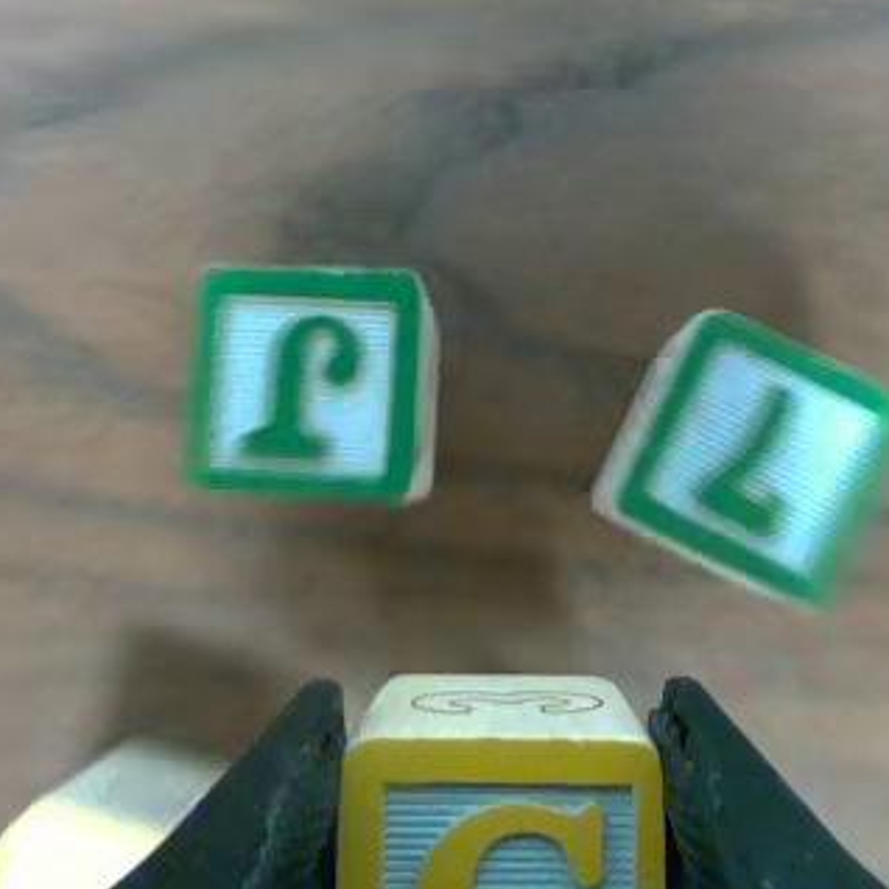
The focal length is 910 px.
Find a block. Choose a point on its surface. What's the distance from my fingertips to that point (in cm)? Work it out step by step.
Where the fingertips would meet: pixel (476, 736), depth ≈ 9.5 cm
Block: pixel (499, 767), depth ≈ 7.2 cm
Forward = object depth − fingertip depth = 7.2 − 9.5 = -2.3 cm
Right of the fingertips ≈ 0.2 cm
Down from the fingertips ≈ -0.6 cm
Total distance = √(forward² + right² + down²) = √((-2.3)² + 0.2² + (-0.6)²) = 2.4 cm
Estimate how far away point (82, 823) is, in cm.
11.4
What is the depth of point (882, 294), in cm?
14.9
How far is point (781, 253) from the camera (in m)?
0.150
